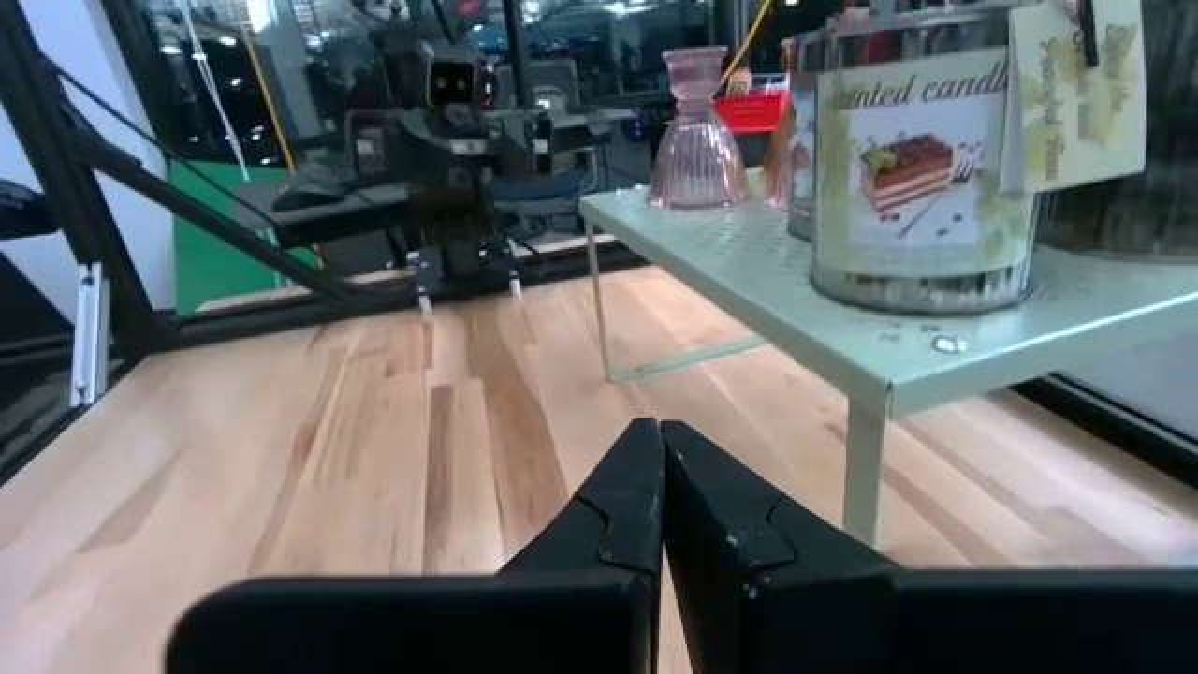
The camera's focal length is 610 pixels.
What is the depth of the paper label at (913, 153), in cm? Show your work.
True size ≈ 6.5 cm
Endpoints: (901, 62), (930, 276)
Apparent size = √((930 − 901)² + (276 − 62)²) = 216 px
Distance = focal length × true size / apparent size = 610 × 6.5 / 216 = 18.4 cm
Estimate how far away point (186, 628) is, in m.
0.034
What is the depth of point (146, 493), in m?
0.422
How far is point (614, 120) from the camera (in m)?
1.262
